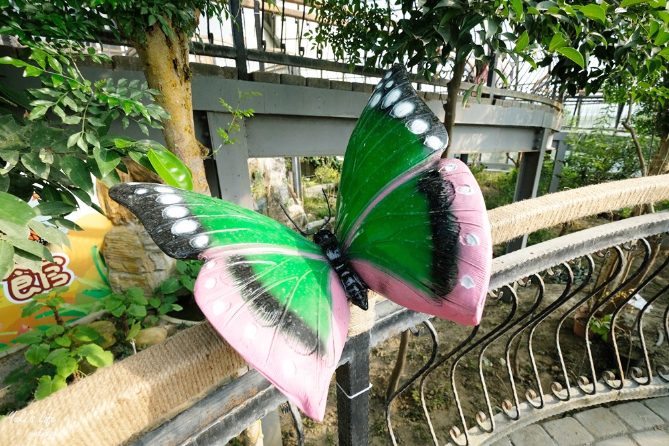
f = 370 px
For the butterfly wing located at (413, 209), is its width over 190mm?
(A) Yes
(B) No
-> (A) Yes
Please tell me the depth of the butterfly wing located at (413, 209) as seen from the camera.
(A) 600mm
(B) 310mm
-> (A) 600mm
